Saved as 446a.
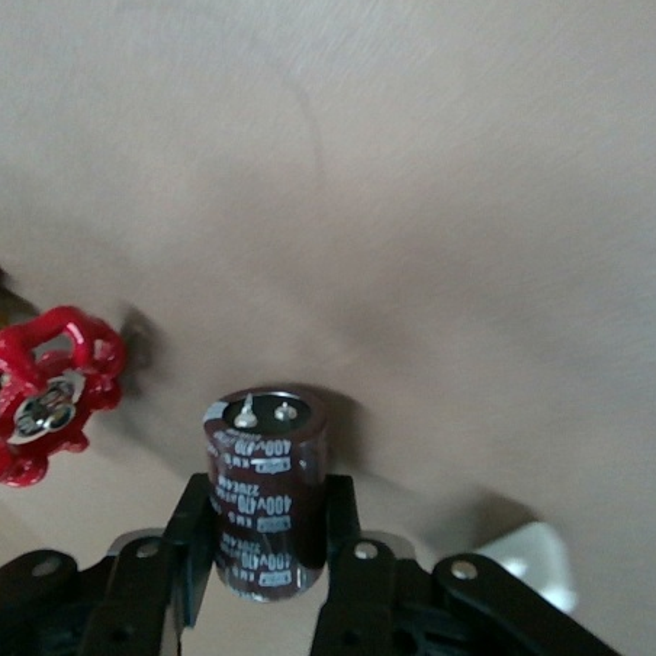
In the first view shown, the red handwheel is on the left.
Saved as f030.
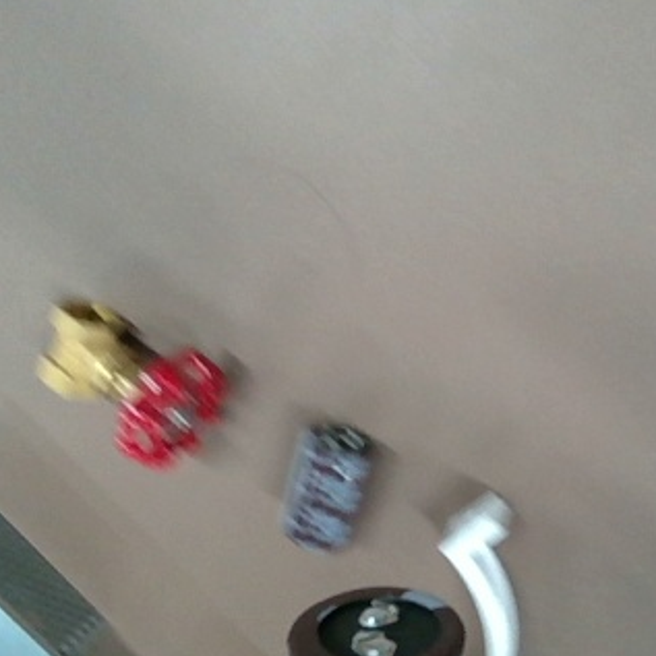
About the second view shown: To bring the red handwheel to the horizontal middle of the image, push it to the right.
